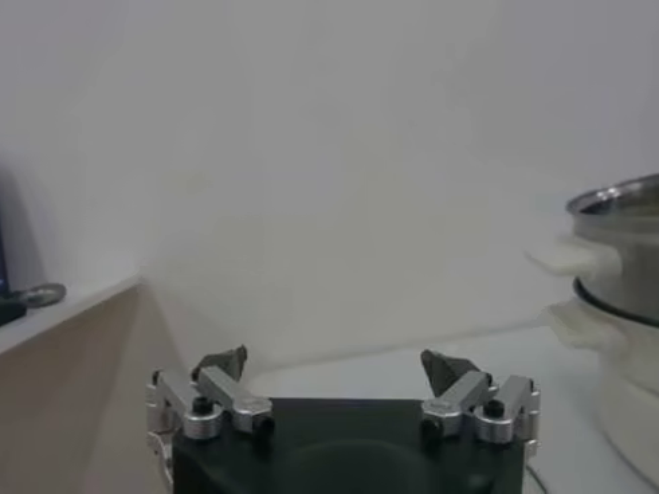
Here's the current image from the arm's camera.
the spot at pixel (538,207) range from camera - 64.3 cm
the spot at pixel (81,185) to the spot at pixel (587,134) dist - 78.4 cm
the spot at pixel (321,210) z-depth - 68.1 cm
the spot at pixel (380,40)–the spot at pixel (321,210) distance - 25.6 cm
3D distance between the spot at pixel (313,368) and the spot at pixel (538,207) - 40.9 cm
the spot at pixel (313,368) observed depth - 68.1 cm
